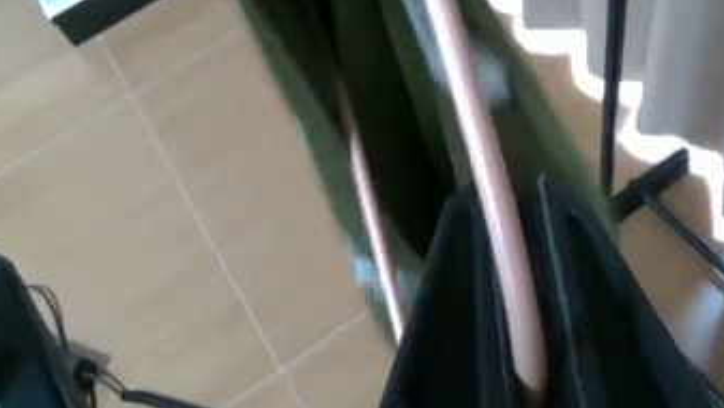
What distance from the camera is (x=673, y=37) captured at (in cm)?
95.4

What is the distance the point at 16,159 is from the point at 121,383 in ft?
2.155

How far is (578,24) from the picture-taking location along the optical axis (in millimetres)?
1200

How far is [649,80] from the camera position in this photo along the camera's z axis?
1083 mm

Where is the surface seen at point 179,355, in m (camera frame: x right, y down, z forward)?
(-0.320, 0.272, 1.293)

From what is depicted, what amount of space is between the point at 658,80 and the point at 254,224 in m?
0.781

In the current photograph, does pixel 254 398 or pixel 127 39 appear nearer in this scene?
pixel 254 398

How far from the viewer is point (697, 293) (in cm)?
104.1

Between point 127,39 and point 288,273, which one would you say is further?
point 127,39

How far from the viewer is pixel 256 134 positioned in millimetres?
1502

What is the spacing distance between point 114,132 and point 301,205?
20.44 inches

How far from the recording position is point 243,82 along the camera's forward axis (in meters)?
1.590

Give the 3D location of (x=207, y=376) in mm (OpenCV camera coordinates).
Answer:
(-265, 302, 1254)

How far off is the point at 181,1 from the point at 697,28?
1278 mm

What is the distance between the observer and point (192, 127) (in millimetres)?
1569

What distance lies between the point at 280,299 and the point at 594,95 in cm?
68.4

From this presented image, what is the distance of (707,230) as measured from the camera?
108.6 centimetres

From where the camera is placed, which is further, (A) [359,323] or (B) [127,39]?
(B) [127,39]

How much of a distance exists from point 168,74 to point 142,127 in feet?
0.482

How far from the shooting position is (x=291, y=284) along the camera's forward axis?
1.292 metres

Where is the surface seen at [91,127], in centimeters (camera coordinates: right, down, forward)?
(-59.4, -16.7, 166.0)
